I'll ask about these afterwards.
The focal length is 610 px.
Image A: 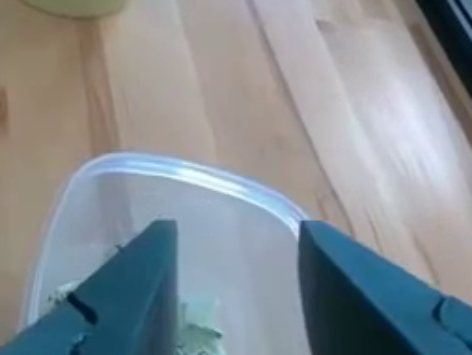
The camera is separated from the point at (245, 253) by 8.1 inches.
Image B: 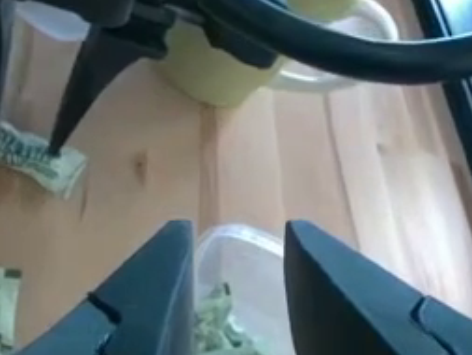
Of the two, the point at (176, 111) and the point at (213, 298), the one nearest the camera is the point at (213, 298).
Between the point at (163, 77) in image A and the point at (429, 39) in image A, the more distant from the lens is the point at (429, 39) in image A.
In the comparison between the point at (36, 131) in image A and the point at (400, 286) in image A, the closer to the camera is the point at (400, 286) in image A.
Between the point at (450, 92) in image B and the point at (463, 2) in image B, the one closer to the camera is the point at (450, 92) in image B.
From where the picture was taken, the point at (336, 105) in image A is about 12.5 inches away.
